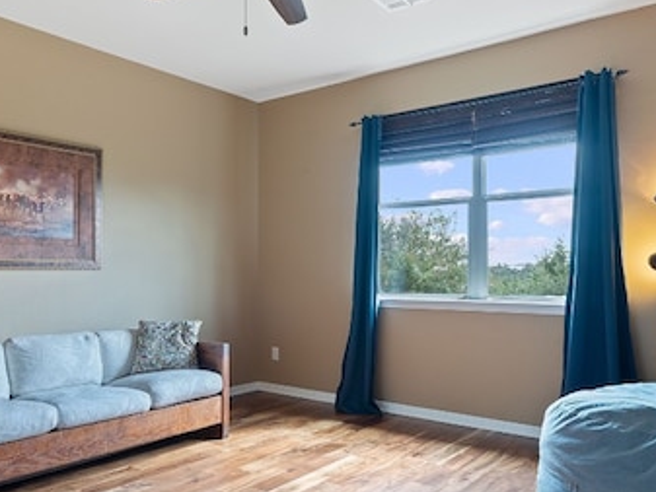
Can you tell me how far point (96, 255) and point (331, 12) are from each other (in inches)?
95.4

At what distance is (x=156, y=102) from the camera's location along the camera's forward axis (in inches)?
189

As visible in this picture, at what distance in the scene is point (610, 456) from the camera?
7.19 feet

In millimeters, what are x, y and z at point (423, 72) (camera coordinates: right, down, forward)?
(747, -1347, 4639)

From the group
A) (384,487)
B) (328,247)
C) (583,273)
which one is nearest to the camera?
(384,487)

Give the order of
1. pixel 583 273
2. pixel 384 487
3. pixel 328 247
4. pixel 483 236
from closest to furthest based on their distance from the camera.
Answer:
pixel 384 487, pixel 583 273, pixel 483 236, pixel 328 247

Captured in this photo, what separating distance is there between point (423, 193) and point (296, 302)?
1.55 meters

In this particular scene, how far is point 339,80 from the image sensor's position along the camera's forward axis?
509 centimetres

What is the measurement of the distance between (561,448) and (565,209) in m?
2.06

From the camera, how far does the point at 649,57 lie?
12.1 ft

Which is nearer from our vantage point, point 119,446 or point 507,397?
point 119,446

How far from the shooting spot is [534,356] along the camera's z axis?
12.9 feet

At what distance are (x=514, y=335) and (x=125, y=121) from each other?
340cm

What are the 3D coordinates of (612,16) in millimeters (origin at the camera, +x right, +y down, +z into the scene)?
(1817, -1453, 3828)

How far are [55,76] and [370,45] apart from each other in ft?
7.51

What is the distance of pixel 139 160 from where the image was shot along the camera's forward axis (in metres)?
4.64

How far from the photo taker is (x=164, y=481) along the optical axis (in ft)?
9.99

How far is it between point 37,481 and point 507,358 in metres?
3.13

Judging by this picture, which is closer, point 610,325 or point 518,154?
point 610,325

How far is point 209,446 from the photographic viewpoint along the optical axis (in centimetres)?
371

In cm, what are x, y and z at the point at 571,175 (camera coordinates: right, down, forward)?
(165, -46, 394)

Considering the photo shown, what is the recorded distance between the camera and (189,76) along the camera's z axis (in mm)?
5022

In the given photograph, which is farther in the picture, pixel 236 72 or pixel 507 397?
pixel 236 72
